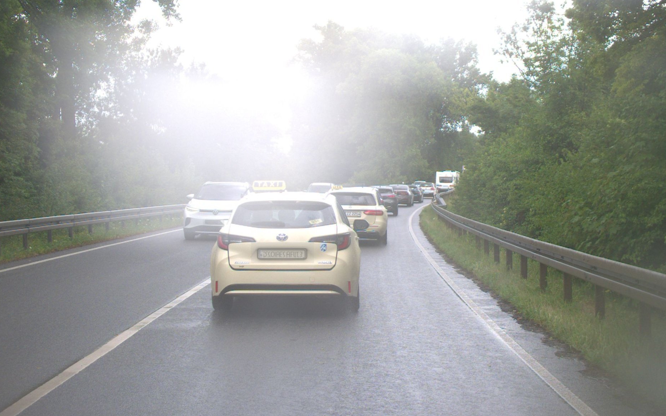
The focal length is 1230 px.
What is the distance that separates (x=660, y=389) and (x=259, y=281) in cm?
592

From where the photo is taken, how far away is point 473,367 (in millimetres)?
10477

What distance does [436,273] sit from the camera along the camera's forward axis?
21177 mm

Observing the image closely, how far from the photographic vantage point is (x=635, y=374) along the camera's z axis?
922cm

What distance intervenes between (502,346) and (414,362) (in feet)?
5.25

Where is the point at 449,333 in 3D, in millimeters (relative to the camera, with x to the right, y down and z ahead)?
(1216, 1304, 12766)

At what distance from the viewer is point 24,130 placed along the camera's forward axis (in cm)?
3301

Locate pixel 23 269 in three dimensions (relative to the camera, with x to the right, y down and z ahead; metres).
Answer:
(-5.39, 1.07, 21.36)

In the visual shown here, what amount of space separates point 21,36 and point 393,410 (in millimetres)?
25392

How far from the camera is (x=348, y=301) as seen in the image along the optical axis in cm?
1362

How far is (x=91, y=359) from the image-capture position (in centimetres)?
1061

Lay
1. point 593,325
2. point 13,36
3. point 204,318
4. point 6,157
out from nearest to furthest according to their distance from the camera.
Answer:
point 593,325 → point 204,318 → point 13,36 → point 6,157

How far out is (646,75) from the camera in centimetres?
2039

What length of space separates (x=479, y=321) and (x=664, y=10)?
1012 cm

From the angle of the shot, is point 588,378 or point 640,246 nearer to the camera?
point 588,378

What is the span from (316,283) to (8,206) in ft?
59.3

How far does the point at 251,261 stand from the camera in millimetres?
13487

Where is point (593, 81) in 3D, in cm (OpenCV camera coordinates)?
(588, -284, 2765)

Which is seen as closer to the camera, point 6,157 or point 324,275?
point 324,275

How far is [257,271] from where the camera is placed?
1348cm

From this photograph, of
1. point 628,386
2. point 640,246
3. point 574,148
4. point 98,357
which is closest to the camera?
point 628,386

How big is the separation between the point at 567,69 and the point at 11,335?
734 inches

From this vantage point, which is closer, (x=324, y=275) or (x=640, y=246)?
(x=324, y=275)
